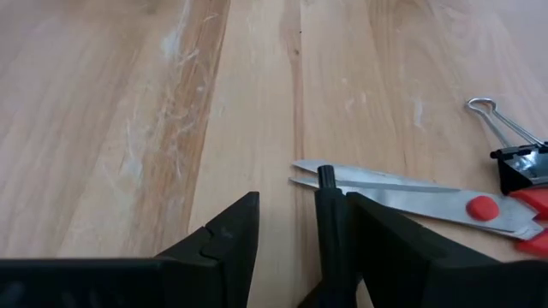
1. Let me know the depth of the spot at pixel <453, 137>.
Looks like 5.4 in.
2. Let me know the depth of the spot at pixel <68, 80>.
Looks like 5.7 in.
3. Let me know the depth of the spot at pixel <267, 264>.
Looks like 4.1 in.
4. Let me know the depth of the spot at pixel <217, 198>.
Looks like 4.6 in.
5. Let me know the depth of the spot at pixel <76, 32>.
Looks like 6.4 in.
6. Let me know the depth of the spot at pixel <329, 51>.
Looks like 6.4 in.
